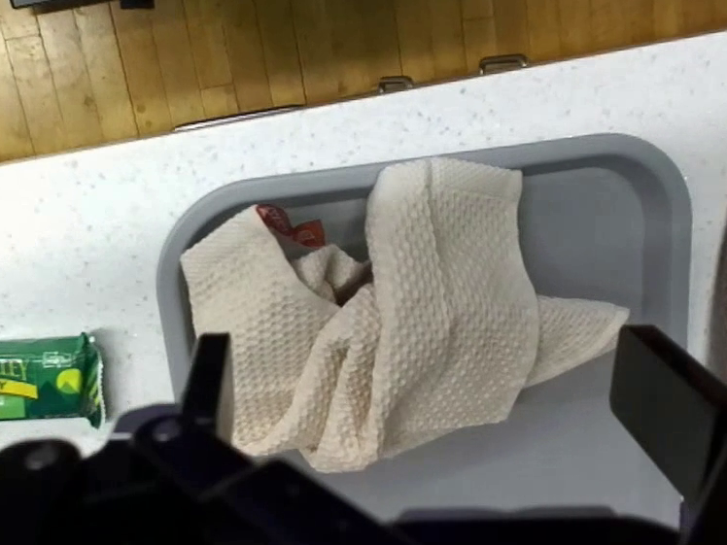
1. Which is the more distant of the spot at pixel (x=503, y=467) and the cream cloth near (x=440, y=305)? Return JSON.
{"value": "spot at pixel (x=503, y=467)"}
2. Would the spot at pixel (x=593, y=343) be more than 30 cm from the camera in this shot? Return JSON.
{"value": true}
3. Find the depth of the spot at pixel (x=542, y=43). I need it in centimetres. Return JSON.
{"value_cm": 133.6}
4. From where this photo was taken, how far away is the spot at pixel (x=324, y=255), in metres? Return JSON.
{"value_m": 0.341}
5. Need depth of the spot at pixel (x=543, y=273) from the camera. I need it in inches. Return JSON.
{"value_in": 17.0}
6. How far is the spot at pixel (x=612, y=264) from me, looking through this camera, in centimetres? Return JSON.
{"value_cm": 44.2}
